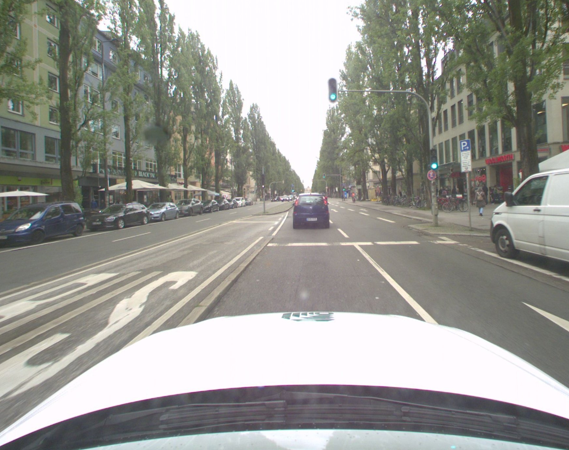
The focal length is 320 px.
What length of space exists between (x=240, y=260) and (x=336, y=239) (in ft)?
13.7

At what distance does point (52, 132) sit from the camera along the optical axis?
2786 cm

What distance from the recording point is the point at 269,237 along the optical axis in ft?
38.1

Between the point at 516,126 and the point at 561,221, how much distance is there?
10726 mm

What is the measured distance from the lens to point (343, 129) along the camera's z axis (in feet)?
205

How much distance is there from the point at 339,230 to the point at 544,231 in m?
7.98

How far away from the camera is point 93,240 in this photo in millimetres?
13781

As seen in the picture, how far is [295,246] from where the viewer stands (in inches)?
374

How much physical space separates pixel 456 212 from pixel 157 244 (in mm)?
18275

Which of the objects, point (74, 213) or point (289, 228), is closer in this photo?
point (289, 228)

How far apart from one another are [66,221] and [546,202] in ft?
58.3

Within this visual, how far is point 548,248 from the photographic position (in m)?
5.70

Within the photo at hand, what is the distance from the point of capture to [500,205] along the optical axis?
7179mm

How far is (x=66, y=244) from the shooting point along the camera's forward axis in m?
12.8

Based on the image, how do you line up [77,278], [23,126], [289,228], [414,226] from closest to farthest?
[77,278] → [414,226] → [289,228] → [23,126]

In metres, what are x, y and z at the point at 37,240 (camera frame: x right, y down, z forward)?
(-9.89, 0.56, 13.57)

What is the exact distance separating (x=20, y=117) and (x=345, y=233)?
27521 mm

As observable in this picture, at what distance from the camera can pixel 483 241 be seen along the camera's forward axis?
945 cm

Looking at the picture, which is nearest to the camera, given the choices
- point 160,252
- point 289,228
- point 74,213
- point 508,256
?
point 508,256

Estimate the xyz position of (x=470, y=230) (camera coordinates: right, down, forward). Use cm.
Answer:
(684, 21, 1127)

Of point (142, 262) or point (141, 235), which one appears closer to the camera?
point (142, 262)

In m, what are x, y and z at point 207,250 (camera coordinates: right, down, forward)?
(-2.04, 0.66, 8.88)

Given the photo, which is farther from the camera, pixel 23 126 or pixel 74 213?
pixel 23 126
